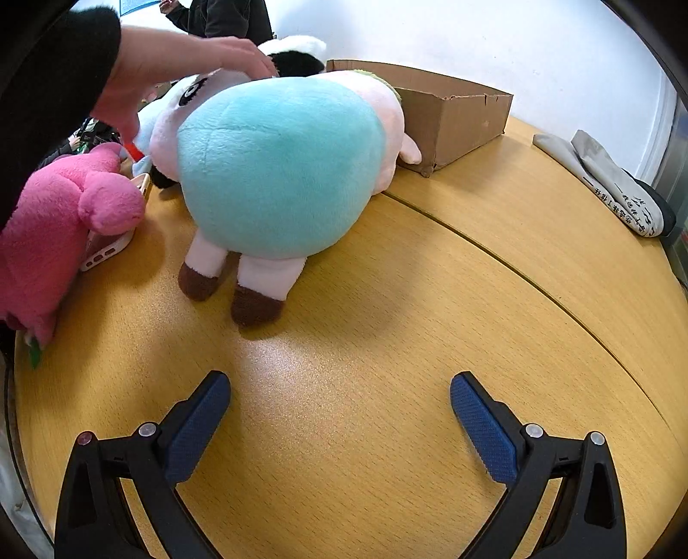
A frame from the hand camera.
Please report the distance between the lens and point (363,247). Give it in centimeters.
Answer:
approx. 16.7 centimeters
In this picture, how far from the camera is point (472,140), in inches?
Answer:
approx. 10.0 inches
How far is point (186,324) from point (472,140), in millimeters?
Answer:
approx. 347 millimeters
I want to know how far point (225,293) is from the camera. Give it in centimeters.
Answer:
approx. 14.7 centimeters
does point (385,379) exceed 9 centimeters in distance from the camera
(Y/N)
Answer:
Y
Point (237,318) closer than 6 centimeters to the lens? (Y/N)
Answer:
N
